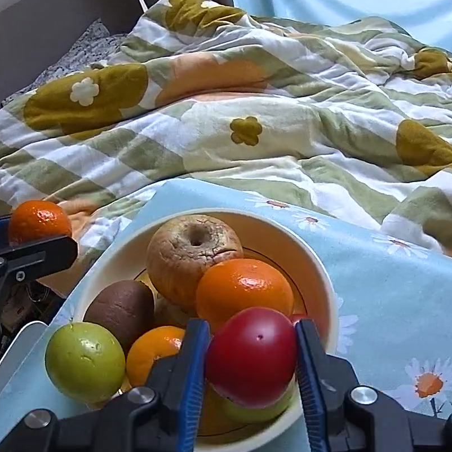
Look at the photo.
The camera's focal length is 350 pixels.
### If every pixel's x is replaced by image width minus x, does the green apple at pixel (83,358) then sit to the left or right of the red fruit at pixel (252,355)?
Right

### Compared with the left side of the image, does the right side show less or more of the green apple?
Less

### Suppose the red fruit at pixel (252,355) and the green apple were shifted, keeping their distances from the camera, so it looked straight through both. Which would be in front, the red fruit at pixel (252,355) or the green apple?
The red fruit

### A gripper starting at the camera moves straight at a fixed speed. Which of the green apple or the red fruit at pixel (252,355) takes less time to reach?
The red fruit

